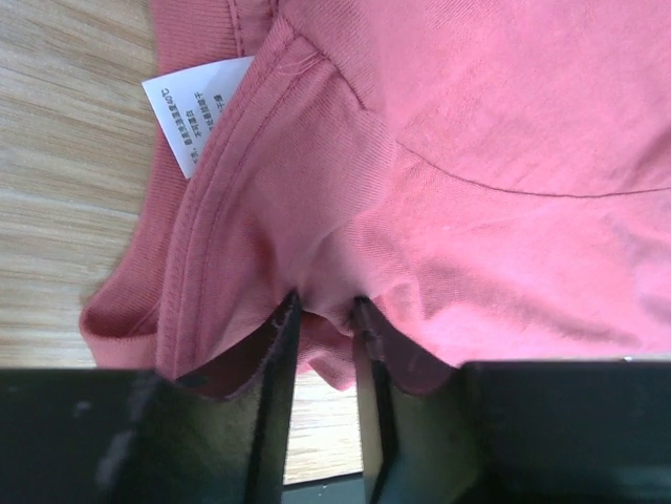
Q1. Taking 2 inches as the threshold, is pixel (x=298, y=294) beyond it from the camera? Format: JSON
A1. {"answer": true}

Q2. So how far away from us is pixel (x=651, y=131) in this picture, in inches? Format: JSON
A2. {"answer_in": 7.3}

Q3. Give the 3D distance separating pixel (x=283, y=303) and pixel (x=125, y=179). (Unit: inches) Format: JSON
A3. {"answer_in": 2.3}

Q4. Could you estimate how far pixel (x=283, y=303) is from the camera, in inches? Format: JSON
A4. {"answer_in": 5.3}

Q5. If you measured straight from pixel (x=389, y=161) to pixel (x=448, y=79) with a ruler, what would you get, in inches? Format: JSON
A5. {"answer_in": 1.3}

